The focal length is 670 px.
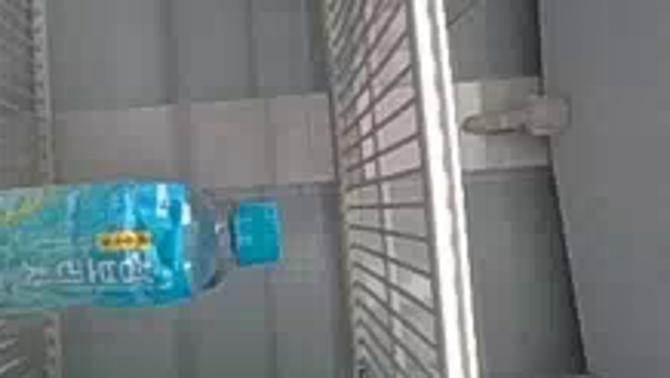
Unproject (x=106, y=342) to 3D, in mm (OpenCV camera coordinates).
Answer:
(-215, 145, 608)

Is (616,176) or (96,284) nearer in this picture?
(96,284)

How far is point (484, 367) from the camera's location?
0.647 metres

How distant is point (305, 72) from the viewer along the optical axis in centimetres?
64.4

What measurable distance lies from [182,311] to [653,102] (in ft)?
1.375

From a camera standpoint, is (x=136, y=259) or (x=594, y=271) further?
(x=594, y=271)

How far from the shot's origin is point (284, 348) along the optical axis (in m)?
0.627

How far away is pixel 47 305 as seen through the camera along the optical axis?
31.2 centimetres

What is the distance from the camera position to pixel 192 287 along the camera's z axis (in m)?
0.316

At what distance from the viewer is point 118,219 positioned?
303 millimetres

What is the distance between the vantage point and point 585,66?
57.1cm

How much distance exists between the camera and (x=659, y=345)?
51.6cm

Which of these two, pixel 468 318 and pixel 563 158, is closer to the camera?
pixel 468 318

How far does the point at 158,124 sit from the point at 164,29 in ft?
0.312

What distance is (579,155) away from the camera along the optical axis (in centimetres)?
59.5

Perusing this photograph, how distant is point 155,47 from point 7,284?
1.229 feet

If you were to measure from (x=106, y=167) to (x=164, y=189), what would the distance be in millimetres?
327

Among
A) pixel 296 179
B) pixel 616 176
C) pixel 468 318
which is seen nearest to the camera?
pixel 468 318

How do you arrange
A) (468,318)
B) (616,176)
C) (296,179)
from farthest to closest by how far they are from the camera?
(296,179) > (616,176) > (468,318)

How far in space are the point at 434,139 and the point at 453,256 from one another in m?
0.050

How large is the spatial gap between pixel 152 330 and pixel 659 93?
1.493 ft

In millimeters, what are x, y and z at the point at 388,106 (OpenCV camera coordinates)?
(32, -53, 433)

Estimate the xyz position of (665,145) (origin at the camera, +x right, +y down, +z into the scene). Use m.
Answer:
(0.219, -0.030, 0.483)
